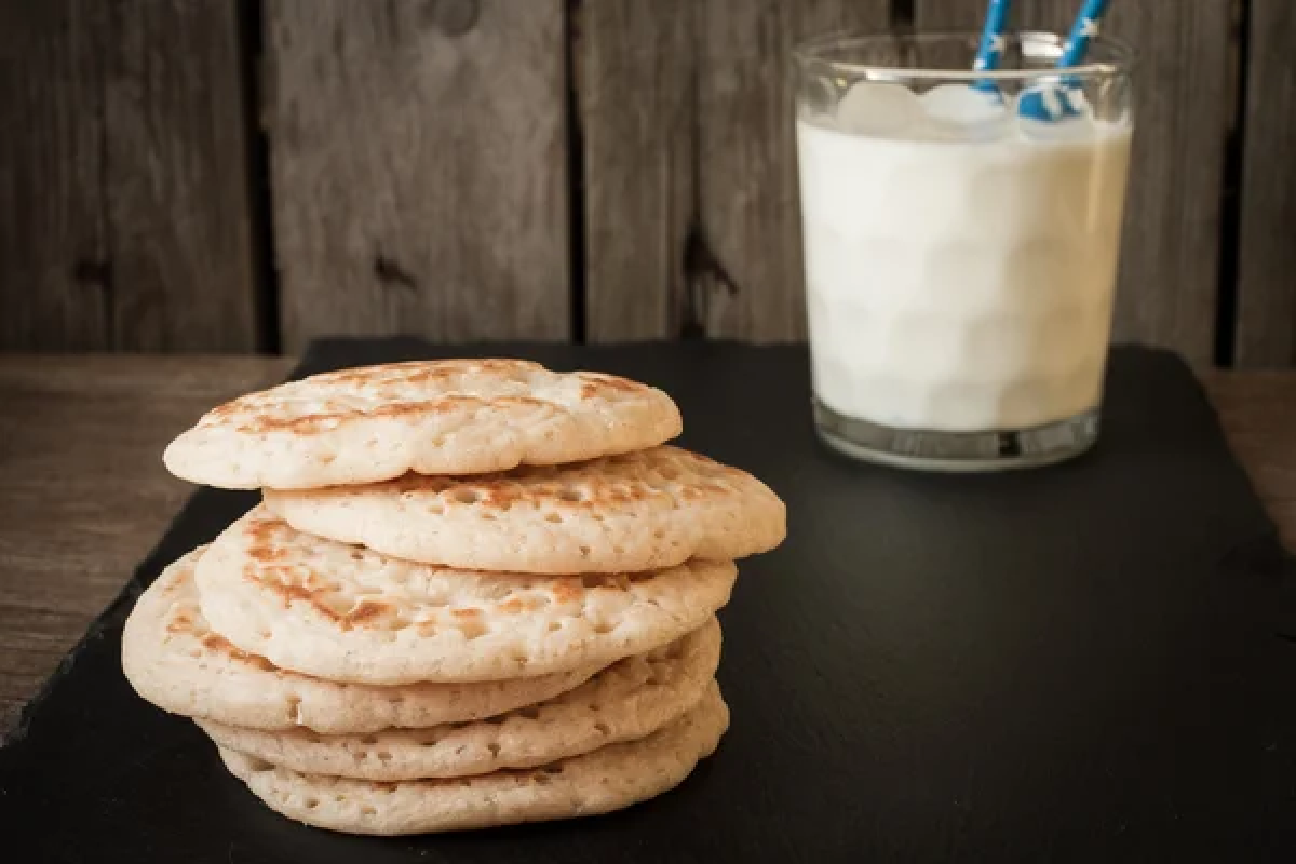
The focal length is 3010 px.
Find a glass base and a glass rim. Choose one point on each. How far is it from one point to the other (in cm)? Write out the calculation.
Glass base: at (955, 443), depth ≈ 72.1 cm
Glass rim: at (880, 70), depth ≈ 69.3 cm
Gap in the image plane ≈ 8.9 cm
Depth gap = 72.1 − 69.3 = 2.8 cm
Total distance = √(gap in the image plane² + depth gap²) = √(8.9² + 2.8²) = 9.3 cm
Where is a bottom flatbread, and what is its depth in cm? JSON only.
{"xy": [493, 791], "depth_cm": 53.5}
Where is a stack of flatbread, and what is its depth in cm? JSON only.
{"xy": [454, 595], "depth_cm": 53.8}
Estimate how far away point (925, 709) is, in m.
0.582
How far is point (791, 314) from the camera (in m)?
0.861
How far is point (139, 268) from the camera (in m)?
0.868
